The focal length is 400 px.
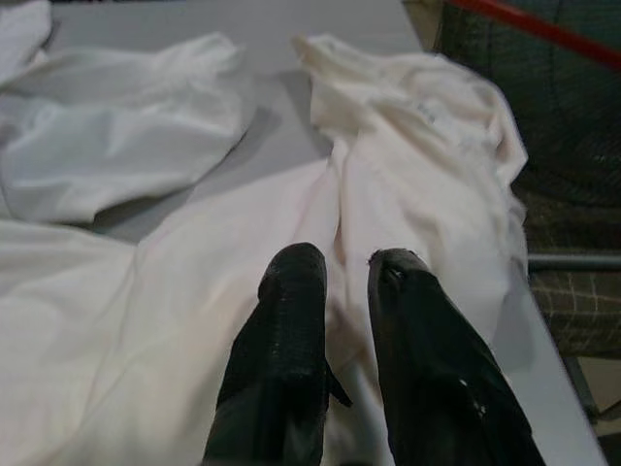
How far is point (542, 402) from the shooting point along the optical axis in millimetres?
127

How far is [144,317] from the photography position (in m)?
0.139

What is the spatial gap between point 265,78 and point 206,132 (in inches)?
3.54

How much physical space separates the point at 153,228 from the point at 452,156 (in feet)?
0.474

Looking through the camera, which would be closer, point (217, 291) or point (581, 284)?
point (217, 291)

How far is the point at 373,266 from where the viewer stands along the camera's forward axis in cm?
9.7

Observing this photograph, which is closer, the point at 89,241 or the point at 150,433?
the point at 150,433

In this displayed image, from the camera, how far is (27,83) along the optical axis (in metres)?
0.180

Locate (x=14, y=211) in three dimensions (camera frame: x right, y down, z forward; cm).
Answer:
(-12.6, -1.1, 16.3)

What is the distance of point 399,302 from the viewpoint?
0.075 metres

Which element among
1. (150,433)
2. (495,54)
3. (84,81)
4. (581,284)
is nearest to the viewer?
(150,433)

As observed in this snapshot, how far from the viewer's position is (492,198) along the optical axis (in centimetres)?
17.6

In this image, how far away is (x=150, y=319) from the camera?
0.139m

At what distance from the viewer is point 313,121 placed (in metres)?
0.232

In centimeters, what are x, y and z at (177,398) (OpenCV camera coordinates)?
(-4.3, 5.1, 12.3)

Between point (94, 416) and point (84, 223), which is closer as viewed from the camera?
point (94, 416)

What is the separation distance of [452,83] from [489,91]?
0.022m

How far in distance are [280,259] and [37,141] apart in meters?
0.147

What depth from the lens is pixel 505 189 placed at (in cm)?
19.1

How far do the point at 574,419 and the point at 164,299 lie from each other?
0.143 metres

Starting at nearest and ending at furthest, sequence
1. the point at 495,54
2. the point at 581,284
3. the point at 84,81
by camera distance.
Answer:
the point at 84,81 → the point at 495,54 → the point at 581,284

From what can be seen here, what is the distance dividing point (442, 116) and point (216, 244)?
137mm

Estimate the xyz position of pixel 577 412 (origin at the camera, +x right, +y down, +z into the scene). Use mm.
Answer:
(84, 55, 125)
